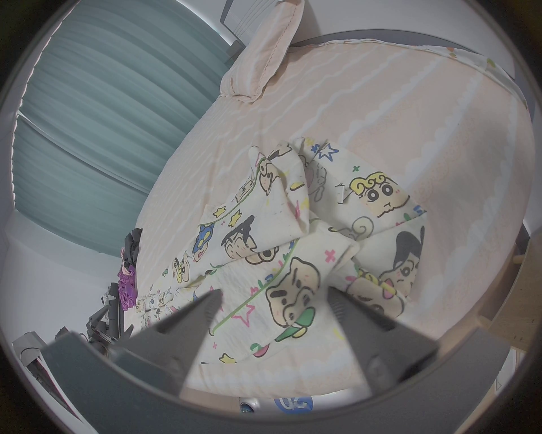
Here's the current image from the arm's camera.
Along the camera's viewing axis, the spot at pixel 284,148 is 131 mm out.
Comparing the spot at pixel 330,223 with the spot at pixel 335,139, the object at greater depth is the spot at pixel 335,139.
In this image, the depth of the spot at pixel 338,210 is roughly 118 mm.
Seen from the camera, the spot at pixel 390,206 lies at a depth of 91 mm.
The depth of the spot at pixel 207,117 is 723 mm.
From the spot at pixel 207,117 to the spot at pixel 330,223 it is 950 mm.
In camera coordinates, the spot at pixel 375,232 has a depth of 93 mm.
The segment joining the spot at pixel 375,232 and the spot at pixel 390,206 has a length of 23 mm.
